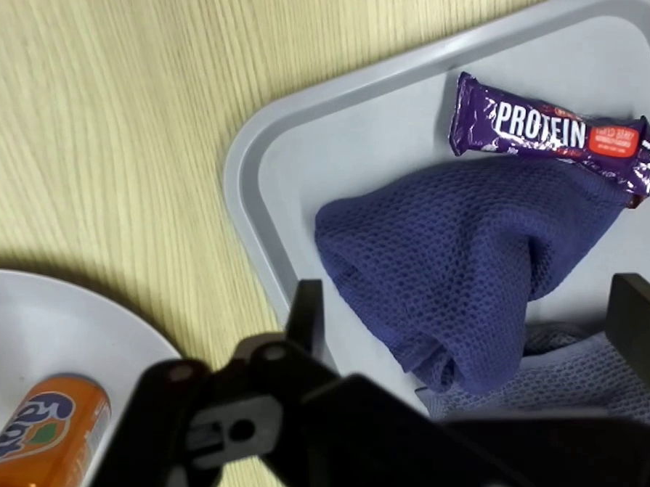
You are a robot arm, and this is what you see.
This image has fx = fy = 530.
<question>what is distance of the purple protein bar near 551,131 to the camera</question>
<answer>The purple protein bar near 551,131 sits about 312 mm away.</answer>
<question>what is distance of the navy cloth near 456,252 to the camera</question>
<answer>The navy cloth near 456,252 sits about 310 mm away.</answer>
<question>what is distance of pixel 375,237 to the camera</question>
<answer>Pixel 375,237 sits about 311 mm away.</answer>
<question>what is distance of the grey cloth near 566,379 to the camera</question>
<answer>The grey cloth near 566,379 sits about 352 mm away.</answer>
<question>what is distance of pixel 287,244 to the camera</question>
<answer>Pixel 287,244 sits about 358 mm away.</answer>
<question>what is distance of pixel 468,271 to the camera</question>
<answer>Pixel 468,271 sits about 301 mm away.</answer>
